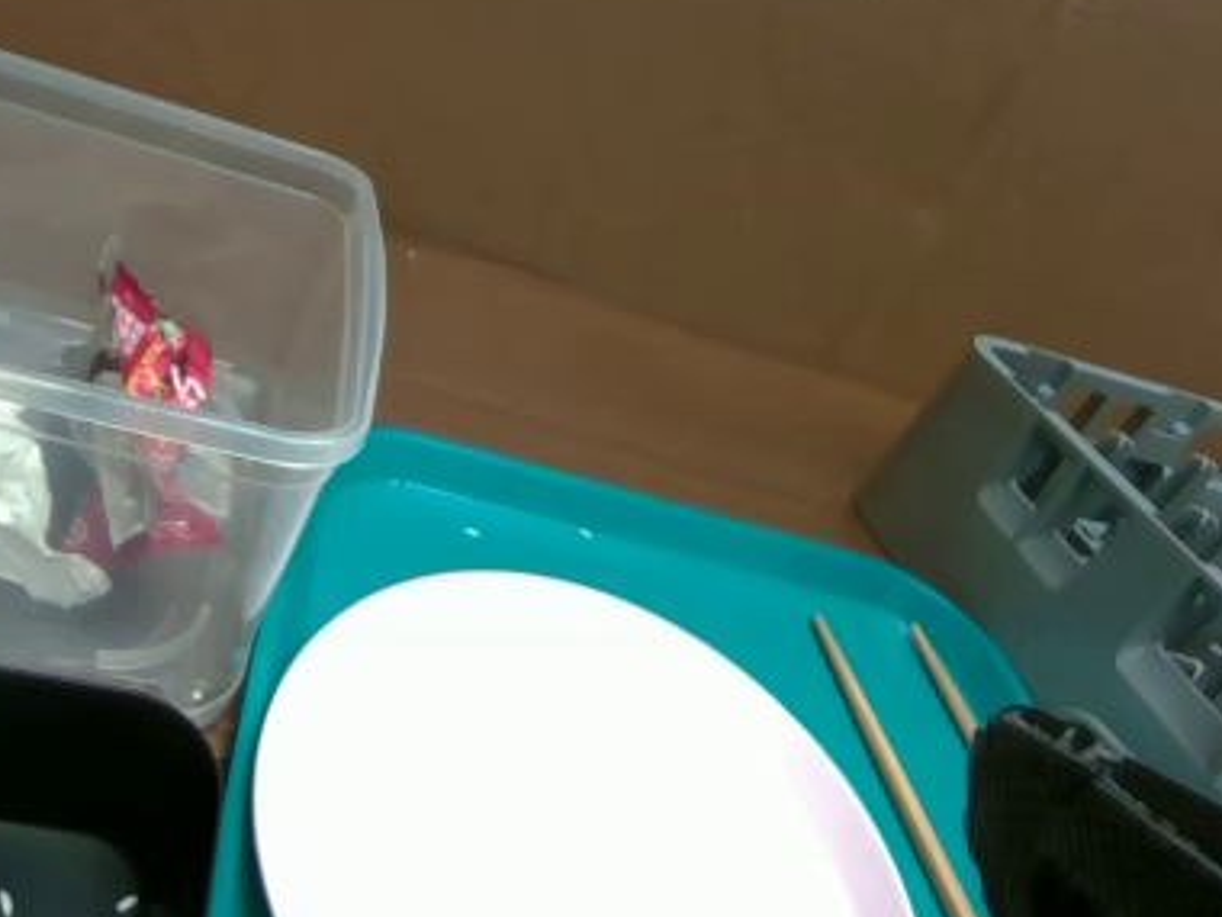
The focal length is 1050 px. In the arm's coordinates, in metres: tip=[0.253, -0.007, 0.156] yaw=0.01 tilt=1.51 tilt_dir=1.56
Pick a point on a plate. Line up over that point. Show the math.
Plate: pixel (541, 783)
Going straight down, the gripper lands: below the picture
Offset right in the picture ~ 0.080 m
Offset up in the picture ~ 0.137 m
Picture right, in the arm's axes = (cos(yaw), sin(yaw)) = (cos(0.01), sin(0.01)) = (1.000, 0.010)
Picture up, in the arm's axes = (-sin(yaw), cos(yaw)) = (-0.010, 1.000)
Move = offset right * picture right + offset up * picture up = 0.080 * (1.000, 0.010) + 0.137 * (-0.010, 1.000) = (0.079, 0.138) m
Target = tip + move = (0.253, -0.007) + (0.079, 0.138) = (0.332, 0.131) m
Distance to move = sqrt(0.079**2 + 0.138**2) = 0.159 m
Already lined up (within 0.02 m)? 0.159 >= 0.02, so no
